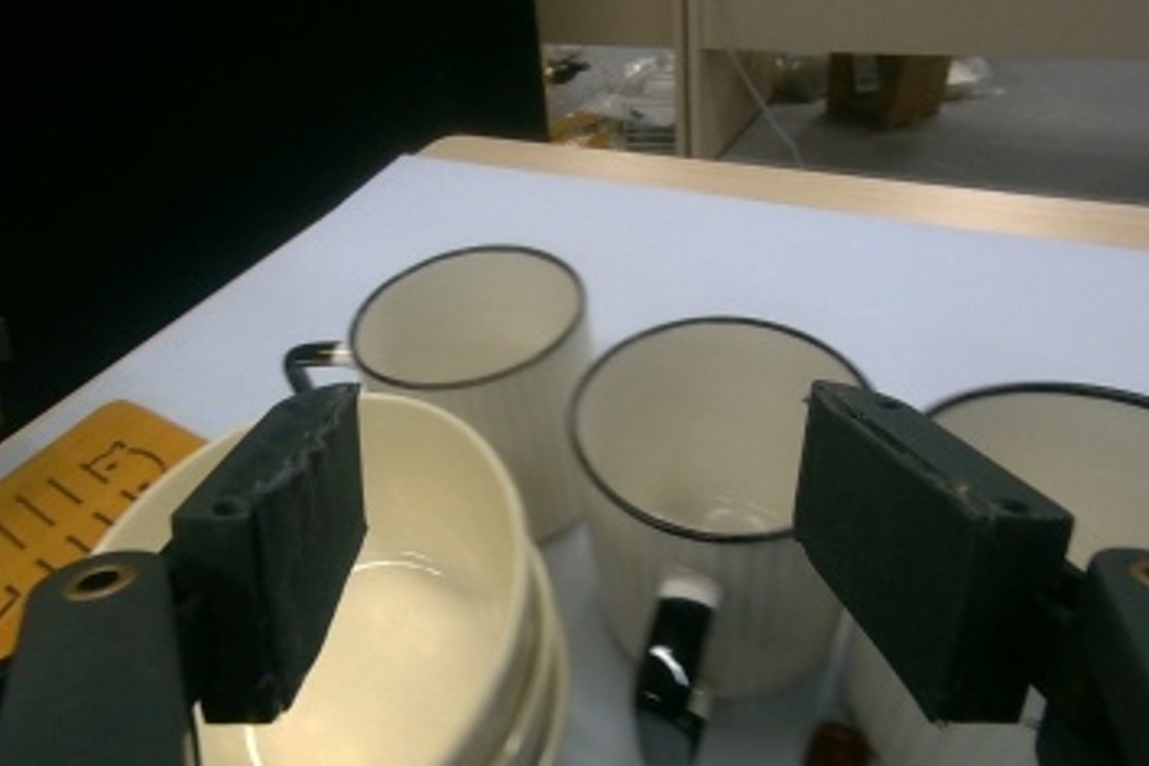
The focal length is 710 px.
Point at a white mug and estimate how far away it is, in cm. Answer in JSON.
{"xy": [689, 400], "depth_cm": 24.9}
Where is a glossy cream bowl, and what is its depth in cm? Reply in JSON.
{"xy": [407, 699], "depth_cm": 21.0}
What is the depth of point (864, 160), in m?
1.785
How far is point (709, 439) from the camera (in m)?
0.259
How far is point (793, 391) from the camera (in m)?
0.227
